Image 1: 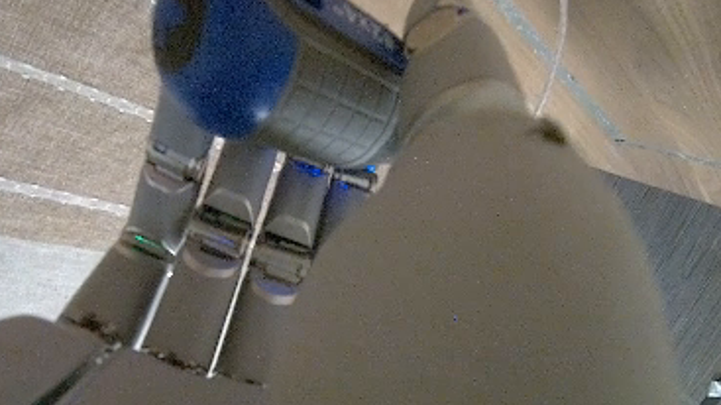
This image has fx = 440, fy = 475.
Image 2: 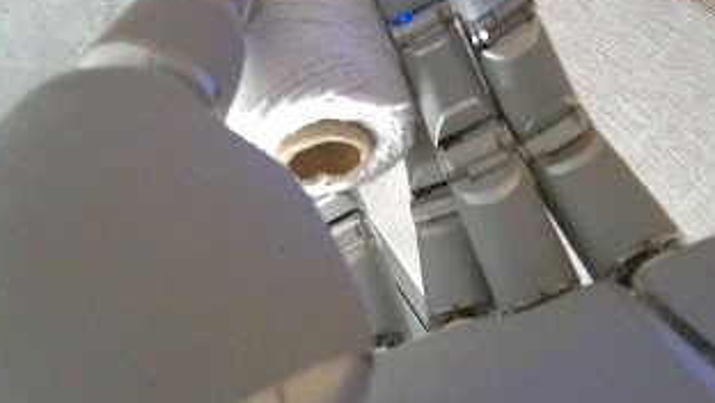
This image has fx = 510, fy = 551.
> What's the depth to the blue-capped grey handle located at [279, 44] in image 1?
Approximately 0.085 meters
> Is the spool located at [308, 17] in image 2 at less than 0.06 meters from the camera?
No
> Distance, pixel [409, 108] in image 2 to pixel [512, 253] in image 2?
Approximately 0.038 meters
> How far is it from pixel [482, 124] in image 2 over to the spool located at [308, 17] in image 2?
Approximately 0.045 meters
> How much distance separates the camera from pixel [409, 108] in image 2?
Approximately 0.117 meters
